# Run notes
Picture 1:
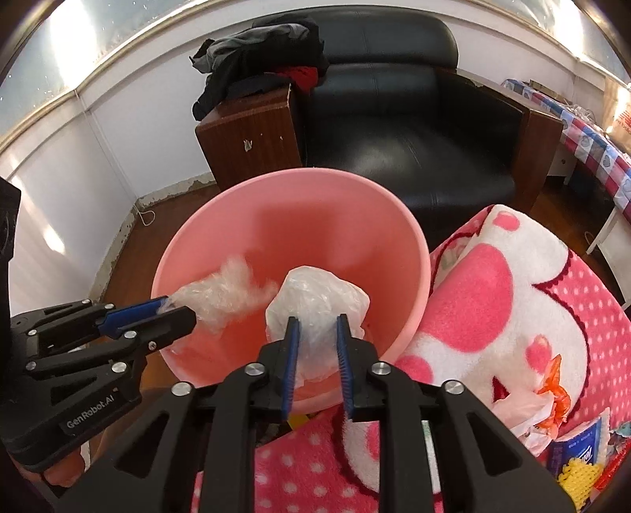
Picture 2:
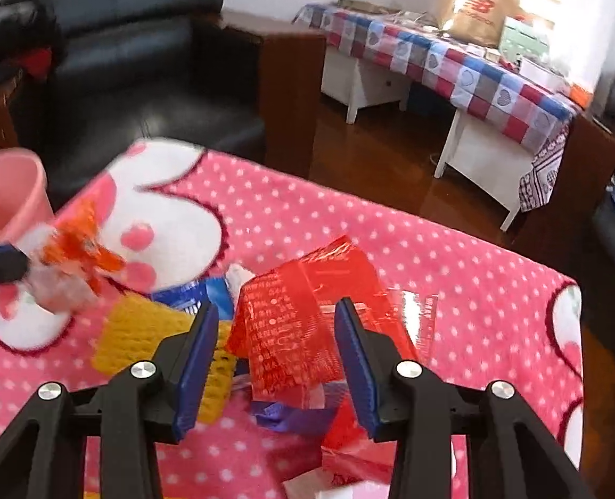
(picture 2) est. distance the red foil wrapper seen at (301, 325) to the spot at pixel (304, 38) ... 28 in
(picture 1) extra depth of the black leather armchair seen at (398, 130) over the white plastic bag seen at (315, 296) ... 20 in
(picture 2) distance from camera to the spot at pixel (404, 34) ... 40 in
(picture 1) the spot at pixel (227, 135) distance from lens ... 15 in
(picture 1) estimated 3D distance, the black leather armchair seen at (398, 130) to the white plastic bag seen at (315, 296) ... 28 in
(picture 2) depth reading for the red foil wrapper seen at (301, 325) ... 5 in
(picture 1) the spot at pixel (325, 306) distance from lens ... 5 in
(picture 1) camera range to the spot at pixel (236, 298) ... 7 in
